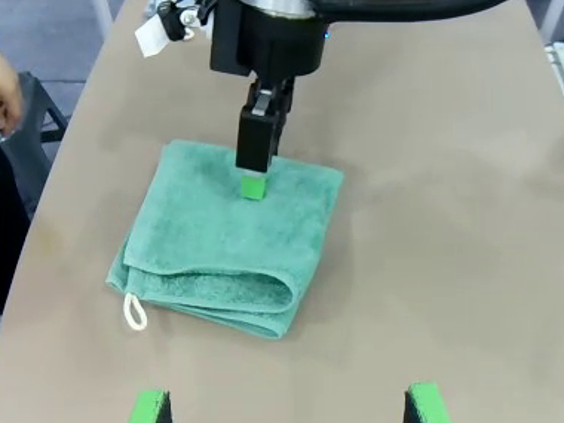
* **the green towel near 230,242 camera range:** 489 millimeters
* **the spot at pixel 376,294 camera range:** 468 millimeters
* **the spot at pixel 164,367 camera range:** 432 millimeters
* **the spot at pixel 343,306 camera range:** 461 millimeters
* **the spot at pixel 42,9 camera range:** 2256 millimeters
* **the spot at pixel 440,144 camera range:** 565 millimeters
